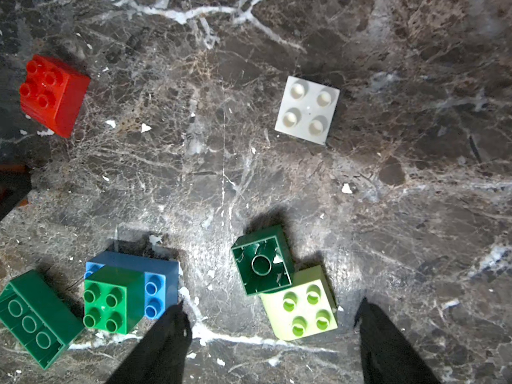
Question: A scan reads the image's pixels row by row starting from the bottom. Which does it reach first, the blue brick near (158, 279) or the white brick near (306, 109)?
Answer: The blue brick.

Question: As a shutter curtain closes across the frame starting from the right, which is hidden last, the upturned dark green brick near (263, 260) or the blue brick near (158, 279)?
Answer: The blue brick.

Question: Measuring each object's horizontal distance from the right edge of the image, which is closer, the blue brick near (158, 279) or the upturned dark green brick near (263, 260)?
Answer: The upturned dark green brick.

